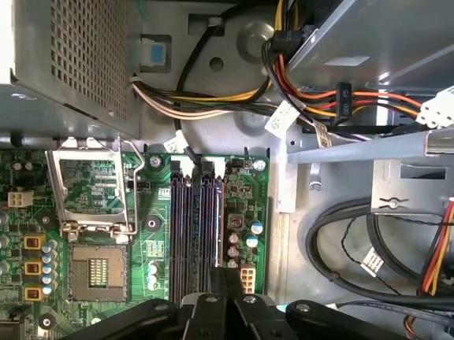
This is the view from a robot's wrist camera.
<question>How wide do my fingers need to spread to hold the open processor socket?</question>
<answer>39 millimetres</answer>
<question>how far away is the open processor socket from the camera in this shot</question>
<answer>222 millimetres</answer>
